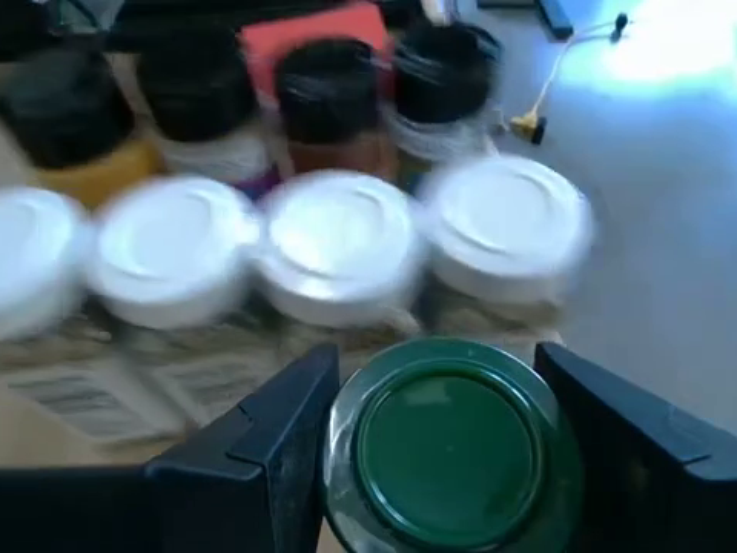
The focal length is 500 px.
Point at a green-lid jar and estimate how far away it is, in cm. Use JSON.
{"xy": [447, 438], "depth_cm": 8.1}
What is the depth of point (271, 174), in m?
0.206
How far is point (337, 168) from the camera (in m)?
0.199
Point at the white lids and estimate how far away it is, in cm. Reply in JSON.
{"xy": [338, 231], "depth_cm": 13.0}
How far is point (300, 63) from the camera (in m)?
0.183
